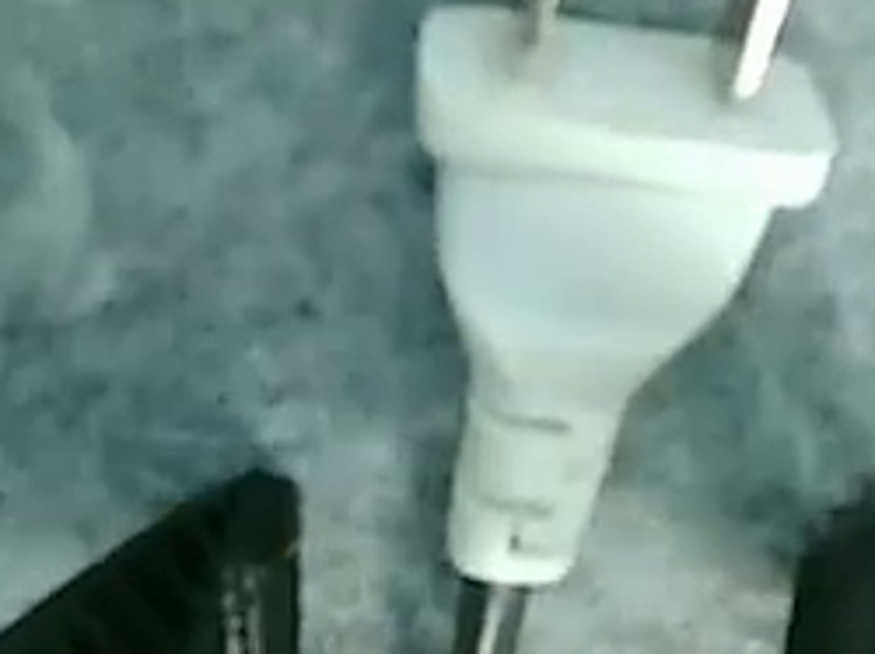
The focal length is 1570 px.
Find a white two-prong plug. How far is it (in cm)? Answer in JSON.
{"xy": [614, 159], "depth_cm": 9.4}
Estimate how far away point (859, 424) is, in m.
0.113
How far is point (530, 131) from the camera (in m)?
0.093
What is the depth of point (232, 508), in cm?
11.1
